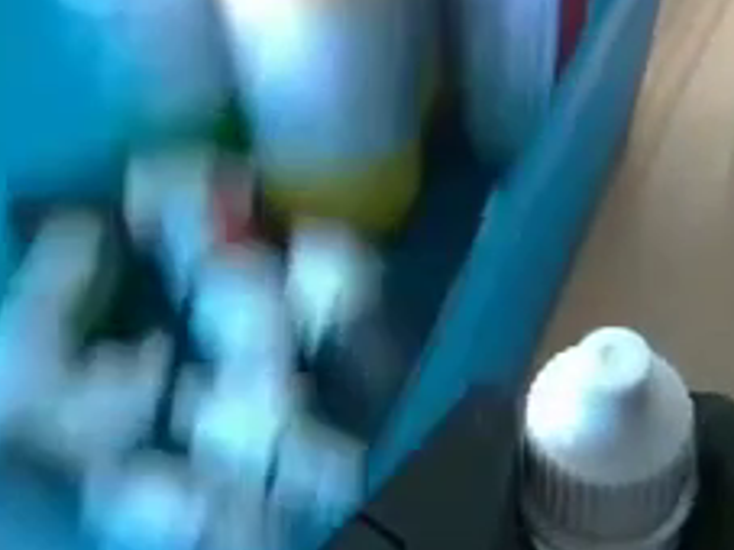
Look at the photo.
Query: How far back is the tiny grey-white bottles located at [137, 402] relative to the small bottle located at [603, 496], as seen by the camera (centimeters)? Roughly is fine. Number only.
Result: 10
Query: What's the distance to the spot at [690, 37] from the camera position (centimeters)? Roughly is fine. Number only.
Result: 27
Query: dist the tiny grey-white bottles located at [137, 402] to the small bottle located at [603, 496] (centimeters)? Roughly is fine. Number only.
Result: 12
